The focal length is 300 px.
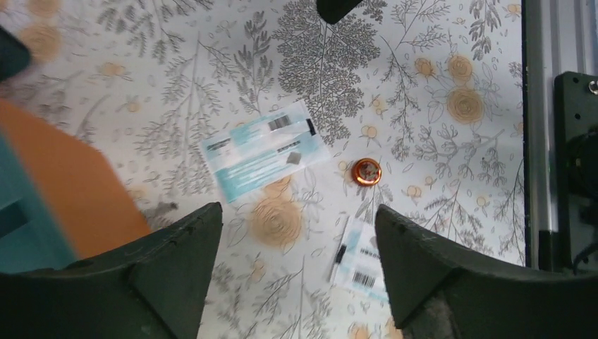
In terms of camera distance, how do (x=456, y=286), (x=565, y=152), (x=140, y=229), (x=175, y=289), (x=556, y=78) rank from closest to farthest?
(x=456, y=286) → (x=175, y=289) → (x=140, y=229) → (x=565, y=152) → (x=556, y=78)

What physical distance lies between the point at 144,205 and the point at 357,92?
21.7 centimetres

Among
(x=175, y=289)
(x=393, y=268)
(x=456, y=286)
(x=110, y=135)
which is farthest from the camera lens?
(x=110, y=135)

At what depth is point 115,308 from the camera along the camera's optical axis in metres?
0.065

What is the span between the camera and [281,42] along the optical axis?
29.5cm

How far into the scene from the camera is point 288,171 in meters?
0.269

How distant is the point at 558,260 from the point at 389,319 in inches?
6.86

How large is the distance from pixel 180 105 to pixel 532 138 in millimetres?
348

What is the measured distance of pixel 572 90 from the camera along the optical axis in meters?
0.311

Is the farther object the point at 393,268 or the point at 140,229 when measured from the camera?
the point at 140,229

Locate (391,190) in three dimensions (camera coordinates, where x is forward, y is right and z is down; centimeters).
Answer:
(27.9, 8.3, 1.6)

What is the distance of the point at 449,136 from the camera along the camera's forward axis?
0.296 meters

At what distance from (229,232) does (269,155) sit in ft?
0.244

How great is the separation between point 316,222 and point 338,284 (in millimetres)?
55

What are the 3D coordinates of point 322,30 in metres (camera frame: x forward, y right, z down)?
(0.303, 0.022, -0.143)

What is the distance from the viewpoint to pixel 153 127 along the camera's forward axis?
265 mm

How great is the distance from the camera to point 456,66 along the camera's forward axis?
0.312 m

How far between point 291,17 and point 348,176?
0.554 ft

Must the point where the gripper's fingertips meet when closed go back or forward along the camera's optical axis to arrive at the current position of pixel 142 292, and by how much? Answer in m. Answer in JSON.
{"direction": "back", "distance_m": 0.074}

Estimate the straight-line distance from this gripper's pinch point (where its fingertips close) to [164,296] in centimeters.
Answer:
7.4

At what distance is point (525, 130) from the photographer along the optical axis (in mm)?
307

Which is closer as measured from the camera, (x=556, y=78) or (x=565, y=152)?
(x=565, y=152)

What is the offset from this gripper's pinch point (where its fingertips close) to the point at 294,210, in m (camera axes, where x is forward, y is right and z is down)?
(0.116, -0.003, 0.014)

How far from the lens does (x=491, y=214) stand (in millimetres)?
286

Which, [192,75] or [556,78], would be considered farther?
[556,78]

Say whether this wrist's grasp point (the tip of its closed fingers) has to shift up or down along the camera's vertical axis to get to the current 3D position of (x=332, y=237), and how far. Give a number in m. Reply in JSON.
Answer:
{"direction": "down", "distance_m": 0.038}

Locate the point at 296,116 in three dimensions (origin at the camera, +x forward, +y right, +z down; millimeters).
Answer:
(277, -4, -51)
